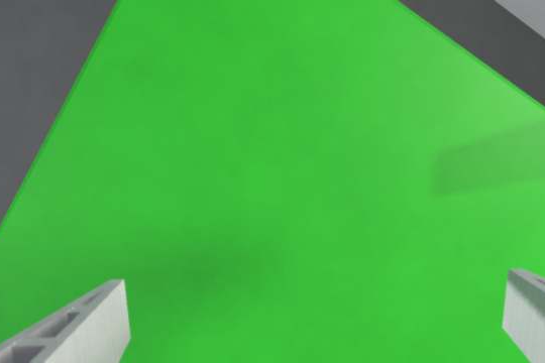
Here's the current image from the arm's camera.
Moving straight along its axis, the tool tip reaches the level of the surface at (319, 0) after six centimetres.
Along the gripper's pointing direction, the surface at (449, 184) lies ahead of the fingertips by six centimetres.
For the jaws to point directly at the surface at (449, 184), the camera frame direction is up.
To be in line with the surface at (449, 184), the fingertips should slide six centimetres to the right.
